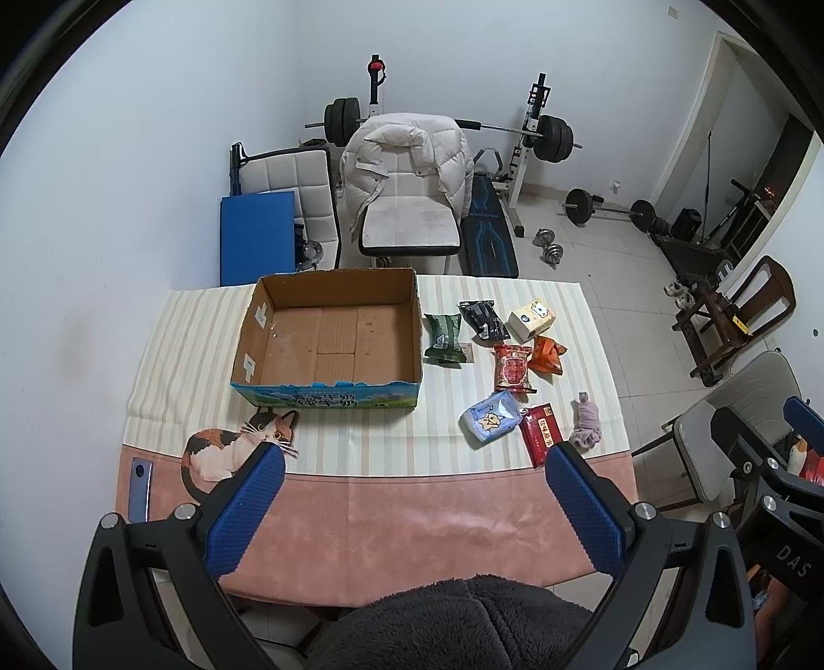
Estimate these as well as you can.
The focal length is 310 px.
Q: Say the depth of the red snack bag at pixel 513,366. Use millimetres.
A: 591 millimetres
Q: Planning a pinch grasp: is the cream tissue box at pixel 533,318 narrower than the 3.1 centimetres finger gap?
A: no
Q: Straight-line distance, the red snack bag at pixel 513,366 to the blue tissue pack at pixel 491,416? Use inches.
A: 4.6 inches
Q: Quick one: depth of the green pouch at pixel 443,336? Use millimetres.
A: 622 millimetres
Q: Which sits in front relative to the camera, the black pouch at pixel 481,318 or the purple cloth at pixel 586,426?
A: the purple cloth
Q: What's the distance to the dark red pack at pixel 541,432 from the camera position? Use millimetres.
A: 529 millimetres
